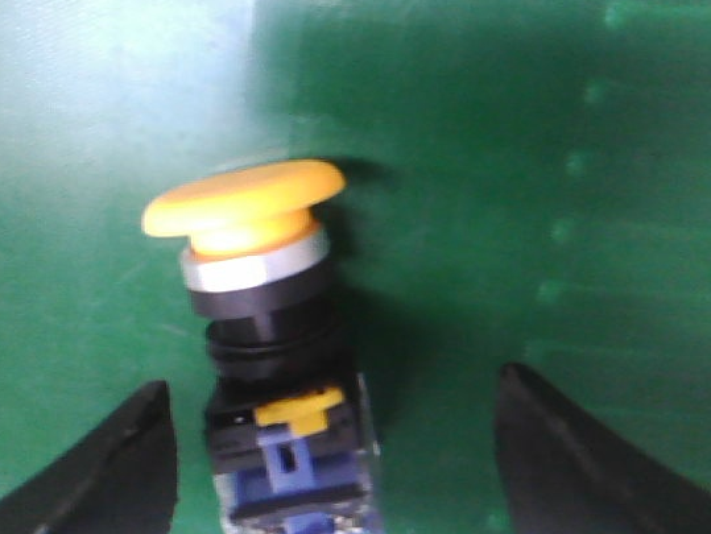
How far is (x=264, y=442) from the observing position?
123 mm

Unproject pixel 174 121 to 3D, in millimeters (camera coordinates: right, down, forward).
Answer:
(-40, -32, 140)

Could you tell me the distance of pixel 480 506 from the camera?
16.7 centimetres

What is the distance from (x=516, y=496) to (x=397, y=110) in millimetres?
80

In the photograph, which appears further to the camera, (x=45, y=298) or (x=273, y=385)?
(x=45, y=298)

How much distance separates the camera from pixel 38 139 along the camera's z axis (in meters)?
0.14

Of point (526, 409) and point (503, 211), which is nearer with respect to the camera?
point (526, 409)

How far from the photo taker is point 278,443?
0.12m

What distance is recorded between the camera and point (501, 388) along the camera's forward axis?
0.11 metres

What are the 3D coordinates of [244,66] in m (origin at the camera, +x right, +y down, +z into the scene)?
(-0.024, -0.043, 0.138)

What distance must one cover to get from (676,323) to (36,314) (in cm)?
14.9

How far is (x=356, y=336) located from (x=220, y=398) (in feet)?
0.13

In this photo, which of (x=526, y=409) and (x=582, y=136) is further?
(x=582, y=136)

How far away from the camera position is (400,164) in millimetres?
144

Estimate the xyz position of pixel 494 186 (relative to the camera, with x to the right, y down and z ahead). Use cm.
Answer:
(3.1, -1.8, 14.6)

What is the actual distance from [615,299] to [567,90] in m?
0.05

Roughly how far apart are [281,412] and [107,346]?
2.25 inches

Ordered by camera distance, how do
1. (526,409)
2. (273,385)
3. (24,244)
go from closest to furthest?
1. (526,409)
2. (273,385)
3. (24,244)

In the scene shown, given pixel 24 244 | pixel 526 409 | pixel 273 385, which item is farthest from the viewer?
pixel 24 244

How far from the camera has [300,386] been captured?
0.12 meters

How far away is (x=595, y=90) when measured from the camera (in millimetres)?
141

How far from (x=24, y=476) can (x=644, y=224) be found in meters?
0.16

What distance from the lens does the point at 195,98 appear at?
139 mm
